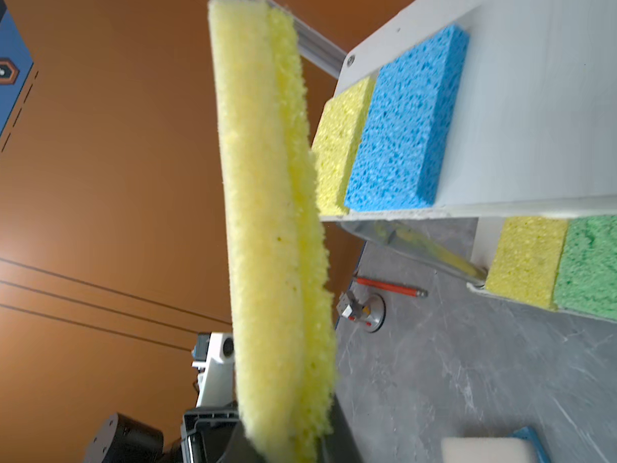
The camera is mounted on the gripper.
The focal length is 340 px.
Input: Which wording, farther from or closer to, turns 'the pale yellow sponge at (521, 279) is ___ the lens than the blue sponge at (396, 169)' into an incorrect statement?
Output: closer to
Input: Suppose you tipped the photo onto its side so its top edge faced right. Which of the pale yellow sponge at (521, 279) or the blue sponge at (396, 169) would sit nearer the left edge?
Output: the pale yellow sponge
Input: If a reach ended at the whitish sponge at (274, 230) instead of the pale yellow sponge at (521, 279), which way must the arm go to fix it, right or left?
Output: right
Input: If this photo were rotated 90 degrees clockwise, would the pale yellow sponge at (521, 279) be above or below the whitish sponge at (274, 230)?
Output: below
Input: If a fog effect that thickens with distance were added to this image, which of the blue sponge at (396, 169) or the pale yellow sponge at (521, 279) would stay more clearly visible?
Output: the blue sponge
Input: Scanning the photo from top to bottom, do you reach the pale yellow sponge at (521, 279) after the blue sponge at (396, 169)?
Output: yes
